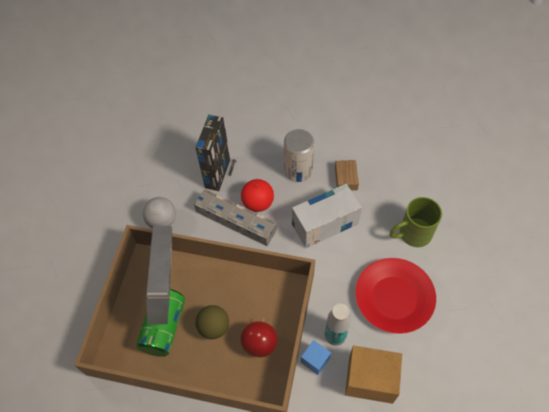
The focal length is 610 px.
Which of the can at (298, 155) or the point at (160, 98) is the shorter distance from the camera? the can at (298, 155)
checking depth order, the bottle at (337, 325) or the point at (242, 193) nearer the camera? the bottle at (337, 325)
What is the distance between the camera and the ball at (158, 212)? 1.29 m
